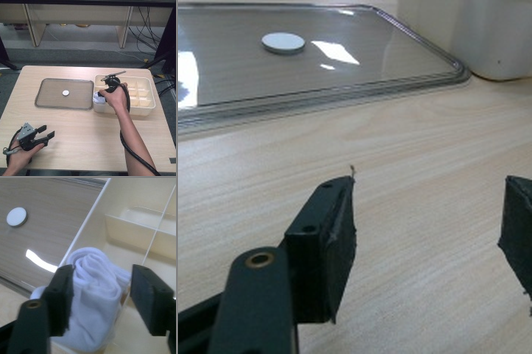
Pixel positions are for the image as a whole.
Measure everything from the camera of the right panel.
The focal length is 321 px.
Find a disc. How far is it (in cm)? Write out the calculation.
Pixel: (283, 41)
Endpoints: (262, 44), (304, 44)
Span in pixels = 304 - 262 = 42 px
Real span ≈ 3.3 cm
Distance from the camera = focal length × real span / span in pixels = 321 × 3.3 / 42 = 25.2 cm
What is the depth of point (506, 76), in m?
0.301
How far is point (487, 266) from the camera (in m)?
0.151
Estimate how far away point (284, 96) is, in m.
0.221
